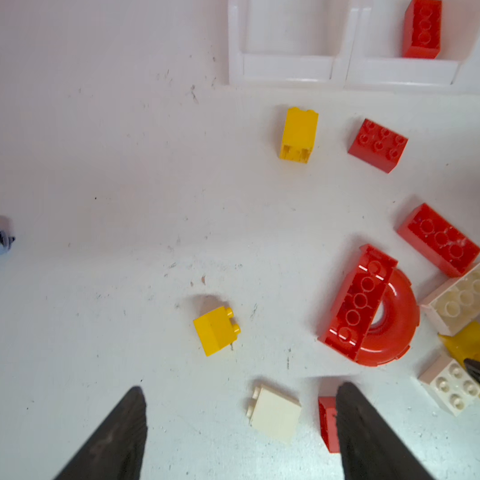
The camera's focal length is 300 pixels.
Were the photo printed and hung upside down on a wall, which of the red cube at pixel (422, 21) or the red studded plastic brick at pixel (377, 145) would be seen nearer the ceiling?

The red studded plastic brick

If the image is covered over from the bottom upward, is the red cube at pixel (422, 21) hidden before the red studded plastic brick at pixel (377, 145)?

No

